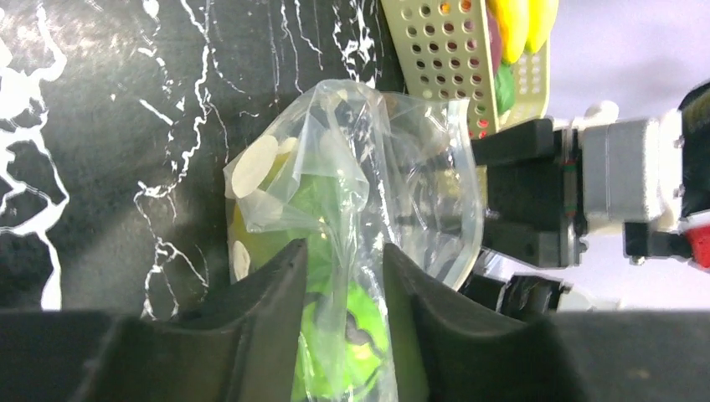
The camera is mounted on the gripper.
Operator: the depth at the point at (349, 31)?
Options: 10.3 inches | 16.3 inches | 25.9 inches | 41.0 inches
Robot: 10.3 inches
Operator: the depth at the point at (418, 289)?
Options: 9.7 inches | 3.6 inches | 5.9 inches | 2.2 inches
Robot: 3.6 inches
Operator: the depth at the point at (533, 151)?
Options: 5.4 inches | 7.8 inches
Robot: 7.8 inches
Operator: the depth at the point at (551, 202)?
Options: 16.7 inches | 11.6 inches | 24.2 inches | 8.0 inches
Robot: 8.0 inches
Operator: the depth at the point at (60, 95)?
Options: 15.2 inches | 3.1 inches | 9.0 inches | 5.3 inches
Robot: 5.3 inches
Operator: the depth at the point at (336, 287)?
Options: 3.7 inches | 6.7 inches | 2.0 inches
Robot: 6.7 inches
